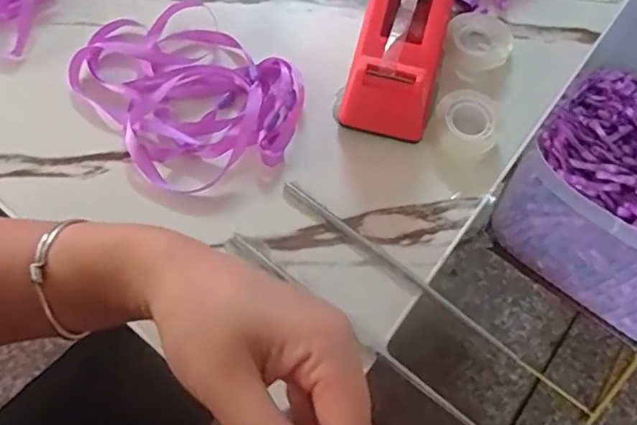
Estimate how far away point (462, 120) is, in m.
0.392
